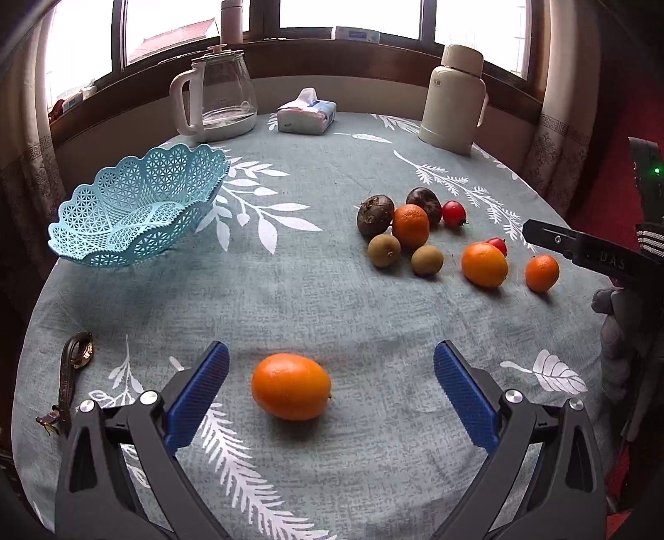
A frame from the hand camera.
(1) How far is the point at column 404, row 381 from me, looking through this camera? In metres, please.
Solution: 0.139 metres or so.
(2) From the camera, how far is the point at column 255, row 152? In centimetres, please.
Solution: 35.4 centimetres from the camera.
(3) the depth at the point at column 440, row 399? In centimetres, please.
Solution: About 13.0 centimetres.
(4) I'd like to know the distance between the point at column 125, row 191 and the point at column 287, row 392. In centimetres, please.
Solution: I'd say 32.4 centimetres.
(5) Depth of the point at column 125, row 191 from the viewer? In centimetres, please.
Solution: Maybe 24.2 centimetres.
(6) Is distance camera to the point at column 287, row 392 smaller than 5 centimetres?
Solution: no
